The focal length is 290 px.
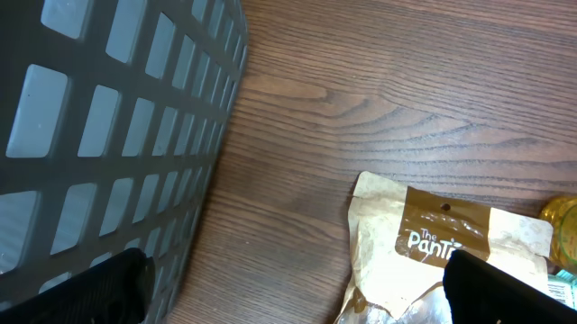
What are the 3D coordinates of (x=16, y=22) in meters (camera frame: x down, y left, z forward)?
(-0.036, 0.069, 0.074)

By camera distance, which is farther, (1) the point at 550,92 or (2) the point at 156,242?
(1) the point at 550,92

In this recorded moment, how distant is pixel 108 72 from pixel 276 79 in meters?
0.188

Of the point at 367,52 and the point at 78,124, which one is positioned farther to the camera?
the point at 367,52

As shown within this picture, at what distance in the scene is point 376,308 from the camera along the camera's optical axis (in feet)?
0.780

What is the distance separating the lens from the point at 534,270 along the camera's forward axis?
225mm

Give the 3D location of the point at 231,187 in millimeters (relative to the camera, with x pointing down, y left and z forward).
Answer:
(25, 58, 294)

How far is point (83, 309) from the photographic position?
0.067 metres

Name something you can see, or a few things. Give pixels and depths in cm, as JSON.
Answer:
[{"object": "brown snack bag", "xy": [433, 252], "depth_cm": 23.2}, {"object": "grey plastic basket", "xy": [99, 135], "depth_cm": 11.9}]

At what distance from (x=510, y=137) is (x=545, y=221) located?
0.074 metres

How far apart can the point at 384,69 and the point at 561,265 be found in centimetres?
21.0

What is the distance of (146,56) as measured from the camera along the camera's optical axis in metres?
0.134

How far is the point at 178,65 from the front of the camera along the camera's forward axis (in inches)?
6.34

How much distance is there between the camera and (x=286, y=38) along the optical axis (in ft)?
0.933

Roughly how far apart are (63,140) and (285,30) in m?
0.232

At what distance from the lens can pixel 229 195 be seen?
11.60 inches

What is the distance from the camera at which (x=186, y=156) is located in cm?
21.3

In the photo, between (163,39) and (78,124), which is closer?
(78,124)
